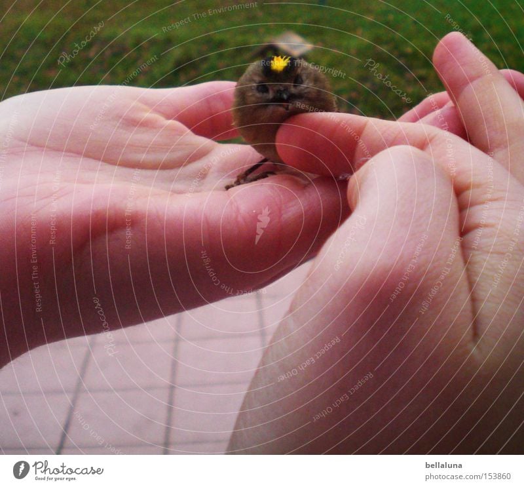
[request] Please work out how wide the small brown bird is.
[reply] 0.040 m
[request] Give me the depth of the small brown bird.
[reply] 0.276 m
